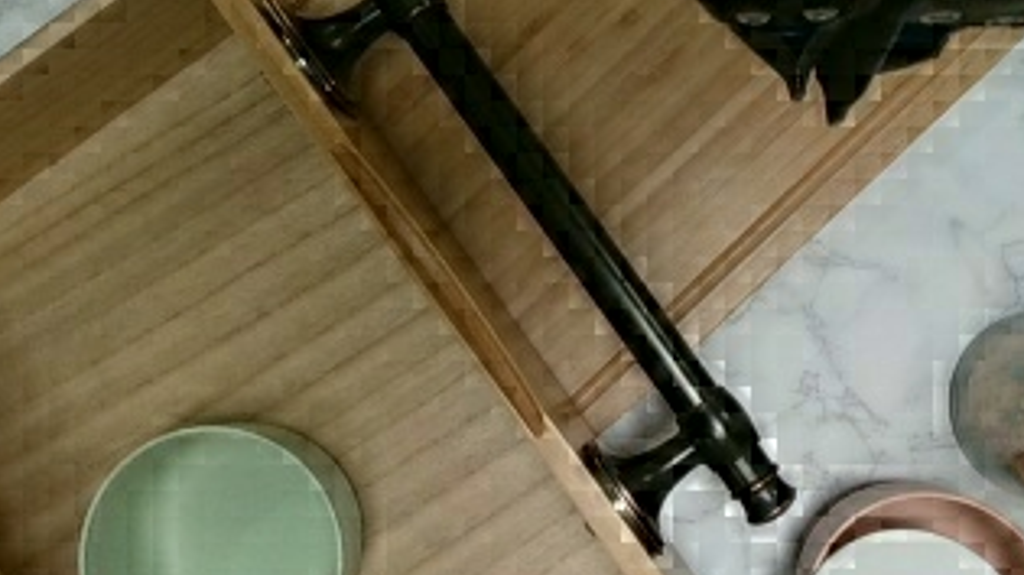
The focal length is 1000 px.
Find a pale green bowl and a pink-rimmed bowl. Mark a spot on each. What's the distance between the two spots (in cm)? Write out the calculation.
Pale green bowl: at (219, 553), depth ≈ 46.8 cm
Pink-rimmed bowl: at (1019, 573), depth ≈ 46.7 cm
Offset across the image ≈ 37.1 cm
Depth offset = 46.8 - 46.7 = 0.1 cm
Straight-line distance = sqrt(offset across the image^2 + depth offset^2) = sqrt(37.1^2 + 0.1^2) = 37.1 cm
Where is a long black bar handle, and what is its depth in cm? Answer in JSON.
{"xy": [554, 219], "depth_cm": 41.7}
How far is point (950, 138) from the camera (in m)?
0.507
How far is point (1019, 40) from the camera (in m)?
0.498
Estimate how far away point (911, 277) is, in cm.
50.7
